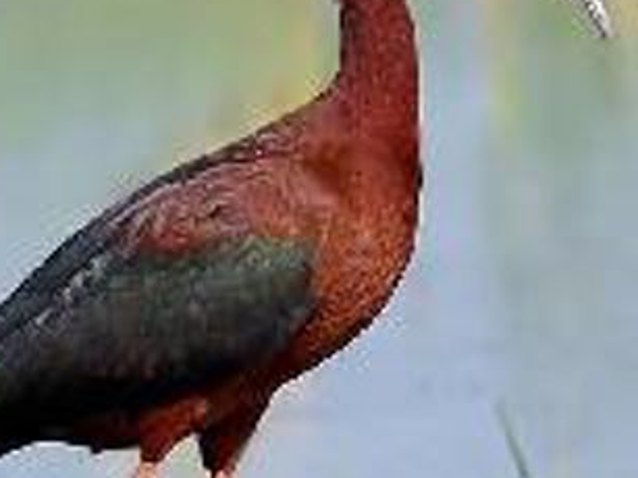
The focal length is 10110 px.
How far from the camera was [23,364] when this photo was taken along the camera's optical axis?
16.2 m

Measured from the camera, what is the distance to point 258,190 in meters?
16.1

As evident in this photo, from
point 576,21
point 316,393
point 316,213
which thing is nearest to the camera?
point 316,213

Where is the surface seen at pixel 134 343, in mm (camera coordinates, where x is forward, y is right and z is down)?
(16189, -296, 168)

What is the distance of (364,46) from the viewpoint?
16469mm

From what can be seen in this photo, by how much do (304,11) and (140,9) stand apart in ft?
2.38

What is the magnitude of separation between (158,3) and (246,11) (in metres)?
0.65

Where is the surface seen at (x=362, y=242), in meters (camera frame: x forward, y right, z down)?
(15.99, 0.07, 0.00)

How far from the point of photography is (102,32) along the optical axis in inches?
1362

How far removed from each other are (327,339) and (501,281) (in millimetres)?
8712

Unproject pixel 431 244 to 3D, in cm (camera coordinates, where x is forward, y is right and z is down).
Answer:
(2609, 29, 1)

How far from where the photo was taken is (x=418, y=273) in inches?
997

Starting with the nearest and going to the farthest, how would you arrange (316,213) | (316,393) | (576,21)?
(316,213) < (316,393) < (576,21)

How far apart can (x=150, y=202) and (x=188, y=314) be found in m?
0.28

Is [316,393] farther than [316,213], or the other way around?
[316,393]

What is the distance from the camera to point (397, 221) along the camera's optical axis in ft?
52.9

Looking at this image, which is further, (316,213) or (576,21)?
(576,21)

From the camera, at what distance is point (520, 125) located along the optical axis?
29514 mm

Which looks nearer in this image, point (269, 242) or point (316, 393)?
point (269, 242)

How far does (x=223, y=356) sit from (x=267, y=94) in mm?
14577

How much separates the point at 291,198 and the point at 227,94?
15.0 m

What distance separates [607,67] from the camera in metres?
31.9

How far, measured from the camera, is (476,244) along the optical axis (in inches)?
1020
